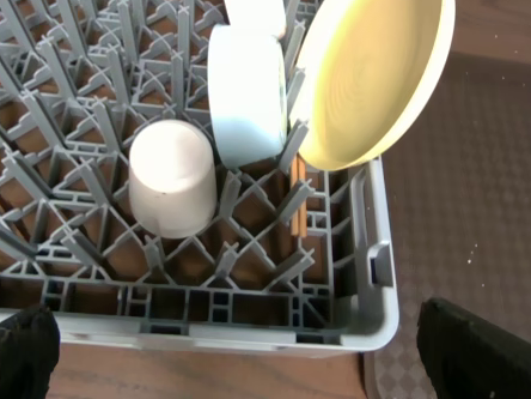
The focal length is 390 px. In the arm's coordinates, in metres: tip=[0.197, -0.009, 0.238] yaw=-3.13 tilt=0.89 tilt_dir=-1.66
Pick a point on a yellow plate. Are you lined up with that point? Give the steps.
Yellow plate: at (378, 38)
Spot straight below the gripper: (195, 344)
Error right in the picture ≈ 0.134 m
Error up in the picture ≈ 0.230 m
Picture right, in the arm's axes = (cos(yaw), sin(yaw)) = (cos(-3.13), sin(-3.13)) = (-1.000, -0.012)
Picture up, in the arm's axes = (-sin(yaw), cos(yaw)) = (0.012, -1.000)
Move = error right × picture right + error up × picture up = 0.134 × (-1.000, -0.012) + 0.230 × (0.012, -1.000) = (-0.131, -0.232) m
Goal = tip + move = (0.197, -0.009) + (-0.131, -0.232) = (0.066, -0.241) m
Length of the move = √((-0.131)² + (-0.232)²) = 0.266 m
Lined up (within 0.02 m)? 0.266 ≥ 0.02, so no
